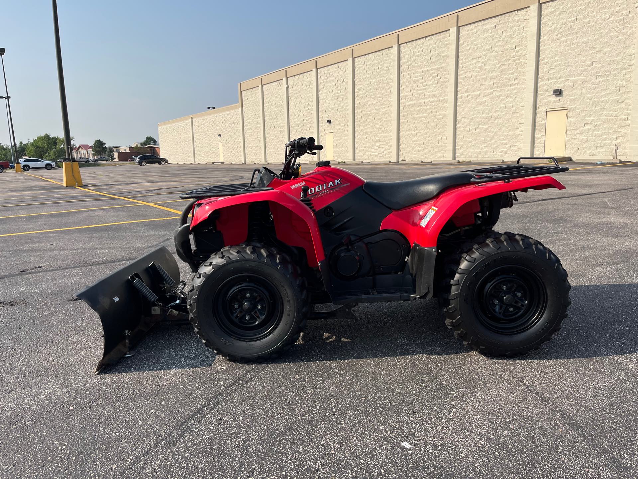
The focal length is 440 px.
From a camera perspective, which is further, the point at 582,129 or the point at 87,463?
the point at 582,129

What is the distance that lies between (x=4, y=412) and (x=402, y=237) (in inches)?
115

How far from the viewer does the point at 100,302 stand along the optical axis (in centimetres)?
311

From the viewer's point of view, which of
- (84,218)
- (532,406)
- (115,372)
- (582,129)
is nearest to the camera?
(532,406)

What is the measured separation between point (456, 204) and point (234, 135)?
198 ft

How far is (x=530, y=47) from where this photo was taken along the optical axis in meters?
26.2

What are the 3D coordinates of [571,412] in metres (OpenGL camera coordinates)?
(1.47, -1.01, -2.56)

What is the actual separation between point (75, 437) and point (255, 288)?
1383mm

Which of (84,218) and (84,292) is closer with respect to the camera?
(84,292)

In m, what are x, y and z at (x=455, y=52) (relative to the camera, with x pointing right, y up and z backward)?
(9.42, 12.94, -30.38)

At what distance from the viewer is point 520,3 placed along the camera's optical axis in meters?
26.5

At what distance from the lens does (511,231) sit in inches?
307

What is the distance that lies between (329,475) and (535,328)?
6.26 ft

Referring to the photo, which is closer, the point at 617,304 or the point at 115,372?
the point at 115,372

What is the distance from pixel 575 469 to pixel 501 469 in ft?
1.14

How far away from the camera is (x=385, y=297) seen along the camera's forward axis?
131 inches

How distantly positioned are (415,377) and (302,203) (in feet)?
4.88

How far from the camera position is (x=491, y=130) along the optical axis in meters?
29.1

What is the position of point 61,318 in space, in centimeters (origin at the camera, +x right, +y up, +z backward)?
(-247, -76, -422)

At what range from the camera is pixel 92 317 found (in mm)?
4227

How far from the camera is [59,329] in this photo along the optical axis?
3959 millimetres

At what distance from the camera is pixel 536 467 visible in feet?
6.96

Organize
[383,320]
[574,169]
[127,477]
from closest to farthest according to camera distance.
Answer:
1. [127,477]
2. [383,320]
3. [574,169]
